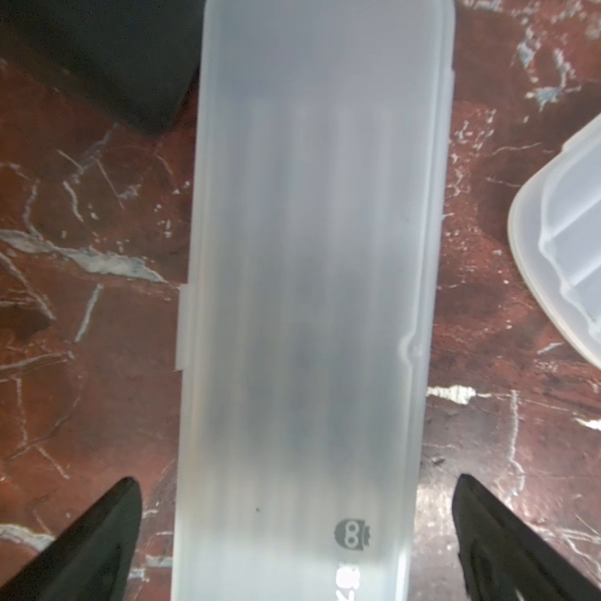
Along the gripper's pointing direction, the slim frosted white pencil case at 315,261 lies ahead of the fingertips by 0.038 m.
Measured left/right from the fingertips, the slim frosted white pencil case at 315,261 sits 0.006 m to the right.
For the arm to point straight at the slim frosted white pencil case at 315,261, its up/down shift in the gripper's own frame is 0.050 m up.
